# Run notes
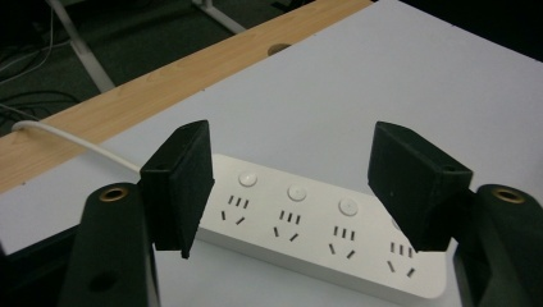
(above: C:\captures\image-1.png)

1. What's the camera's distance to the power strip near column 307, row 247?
20.1 cm
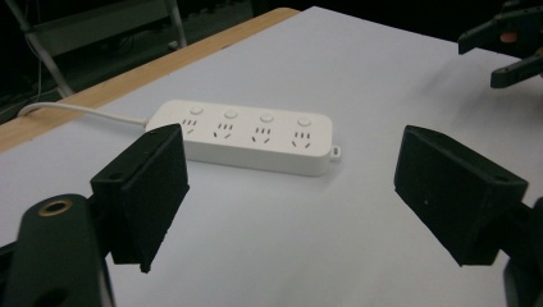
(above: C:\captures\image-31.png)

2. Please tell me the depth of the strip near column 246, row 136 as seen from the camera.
29.7 cm
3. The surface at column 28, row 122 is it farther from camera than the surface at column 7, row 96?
no
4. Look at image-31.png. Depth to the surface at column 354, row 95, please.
39.9 cm
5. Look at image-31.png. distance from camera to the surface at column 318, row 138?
29.3 cm
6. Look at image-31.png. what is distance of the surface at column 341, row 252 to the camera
23.8 cm
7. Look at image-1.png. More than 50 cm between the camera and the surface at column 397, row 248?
no
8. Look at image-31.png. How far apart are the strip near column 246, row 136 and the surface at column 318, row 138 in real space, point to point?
7.6 cm
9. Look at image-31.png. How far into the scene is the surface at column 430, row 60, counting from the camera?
46.4 cm
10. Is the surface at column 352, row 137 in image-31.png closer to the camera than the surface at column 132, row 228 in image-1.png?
no
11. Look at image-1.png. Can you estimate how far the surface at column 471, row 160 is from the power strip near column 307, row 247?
21.2 cm
